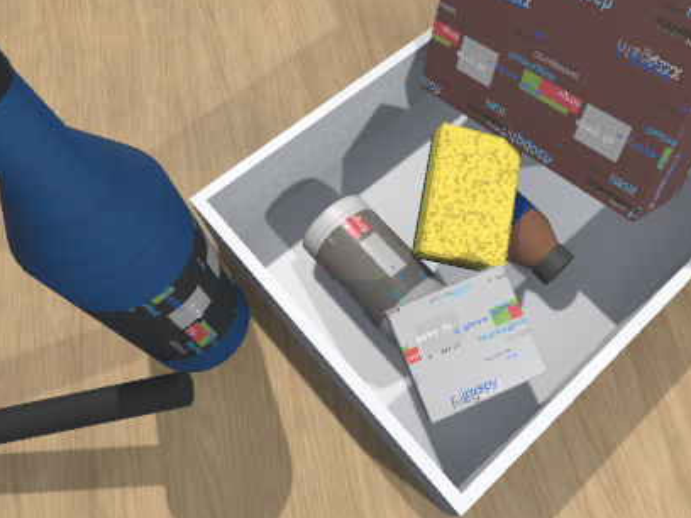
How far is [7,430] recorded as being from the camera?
0.405 meters

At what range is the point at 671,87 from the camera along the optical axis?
0.326 metres

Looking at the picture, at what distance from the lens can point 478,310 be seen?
0.384 m

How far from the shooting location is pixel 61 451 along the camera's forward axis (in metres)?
0.452

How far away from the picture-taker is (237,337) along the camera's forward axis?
458mm

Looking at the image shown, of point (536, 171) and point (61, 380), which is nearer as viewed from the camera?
point (61, 380)

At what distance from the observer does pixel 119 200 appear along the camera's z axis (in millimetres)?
277

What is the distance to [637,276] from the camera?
46.9 cm

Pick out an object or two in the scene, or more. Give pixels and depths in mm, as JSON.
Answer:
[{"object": "sponge", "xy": [466, 198], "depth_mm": 418}, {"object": "bottle", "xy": [368, 261], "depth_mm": 427}, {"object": "box", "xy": [464, 342], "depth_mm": 383}]

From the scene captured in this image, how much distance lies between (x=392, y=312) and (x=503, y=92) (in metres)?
0.167

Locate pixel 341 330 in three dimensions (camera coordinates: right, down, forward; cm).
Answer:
(-0.2, 5.2, 46.7)

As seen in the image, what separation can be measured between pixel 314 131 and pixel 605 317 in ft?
0.836

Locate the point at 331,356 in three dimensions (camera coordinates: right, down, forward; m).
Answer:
(-0.008, 0.058, 0.388)

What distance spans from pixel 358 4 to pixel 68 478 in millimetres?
451

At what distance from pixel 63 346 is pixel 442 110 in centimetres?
34.6

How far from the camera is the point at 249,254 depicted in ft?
1.362
